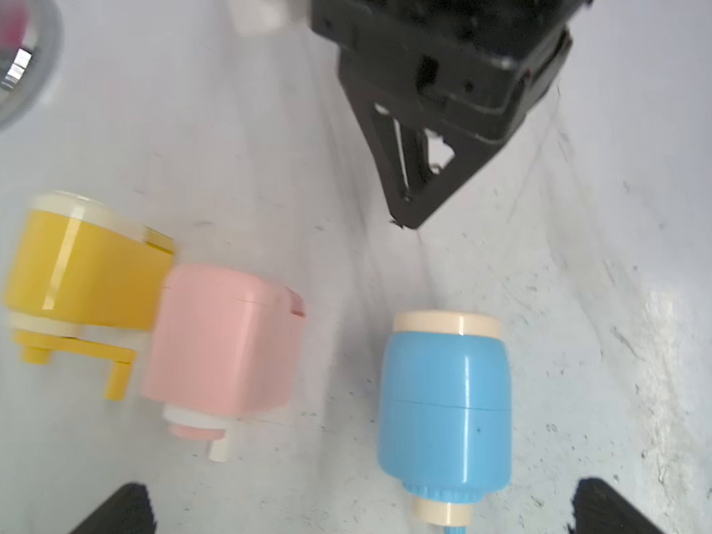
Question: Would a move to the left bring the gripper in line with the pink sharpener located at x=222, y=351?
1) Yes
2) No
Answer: 1

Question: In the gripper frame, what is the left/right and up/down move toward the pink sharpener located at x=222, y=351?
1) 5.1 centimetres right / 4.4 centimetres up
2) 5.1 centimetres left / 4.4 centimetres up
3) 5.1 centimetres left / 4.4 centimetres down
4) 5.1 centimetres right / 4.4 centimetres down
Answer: 3

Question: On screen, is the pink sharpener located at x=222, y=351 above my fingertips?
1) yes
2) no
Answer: 1

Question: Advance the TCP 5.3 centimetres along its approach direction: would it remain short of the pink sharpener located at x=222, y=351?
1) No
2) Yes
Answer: 2

